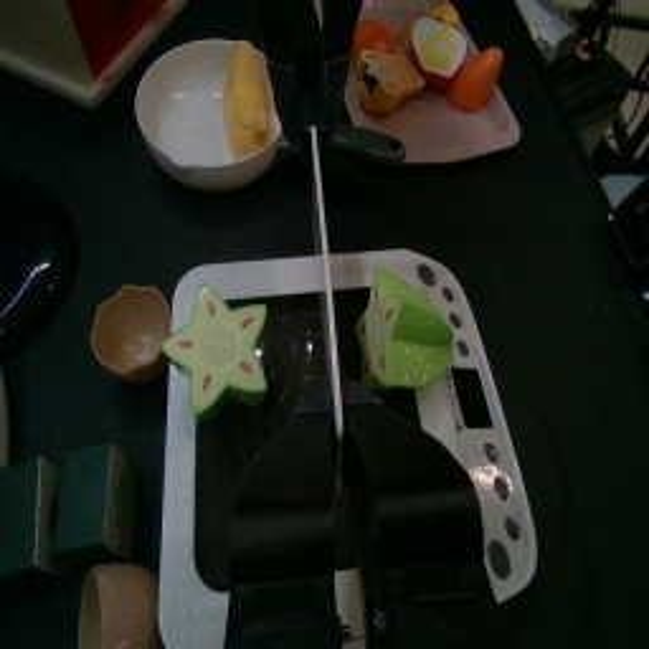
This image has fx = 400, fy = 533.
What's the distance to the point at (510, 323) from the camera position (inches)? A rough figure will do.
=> It's 10 inches away.
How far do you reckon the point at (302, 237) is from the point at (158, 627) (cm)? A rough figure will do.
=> About 18 centimetres apart.
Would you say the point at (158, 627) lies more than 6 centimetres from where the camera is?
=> Yep
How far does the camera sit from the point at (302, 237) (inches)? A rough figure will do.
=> 10 inches, roughly.
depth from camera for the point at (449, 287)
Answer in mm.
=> Its depth is about 231 millimetres.
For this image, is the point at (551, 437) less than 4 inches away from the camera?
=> Nope
